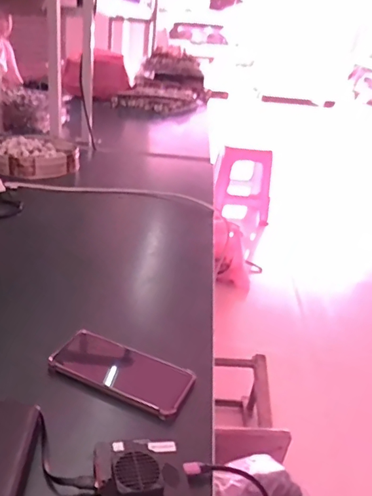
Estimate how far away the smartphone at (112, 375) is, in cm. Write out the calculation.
Edge pixels: (60, 347), (184, 401)
Actual span parallel to the image plane ≈ 16.6 cm
Apparent span = √((184 - 60)² + (401 - 347)²) = 135 px
Focal length ≈ 460 px
Distance from the camera = focal length · actual span / apparent span = 460 · 16.6 / 135 = 56.6 cm
